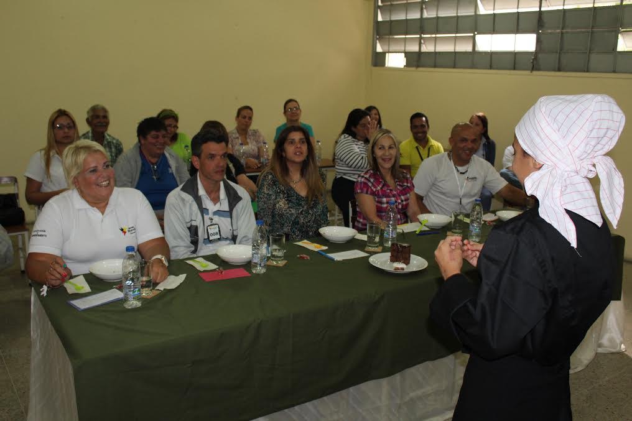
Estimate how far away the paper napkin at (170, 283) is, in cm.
218.2
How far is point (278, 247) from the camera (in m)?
2.496
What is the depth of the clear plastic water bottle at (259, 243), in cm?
237.3
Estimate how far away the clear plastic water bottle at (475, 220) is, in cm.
315.6
